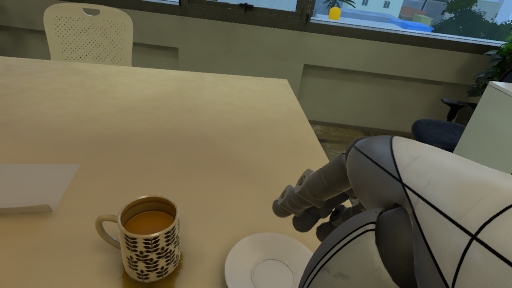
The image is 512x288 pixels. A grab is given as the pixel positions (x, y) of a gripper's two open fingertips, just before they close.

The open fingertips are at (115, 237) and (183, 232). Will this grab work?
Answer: Yes

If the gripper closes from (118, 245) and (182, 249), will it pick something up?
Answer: Yes

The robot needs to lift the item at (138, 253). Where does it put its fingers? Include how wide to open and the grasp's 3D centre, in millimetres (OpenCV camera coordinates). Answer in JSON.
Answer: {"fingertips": [[117, 249], [183, 237]], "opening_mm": 90, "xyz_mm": [-151, 144, 447]}

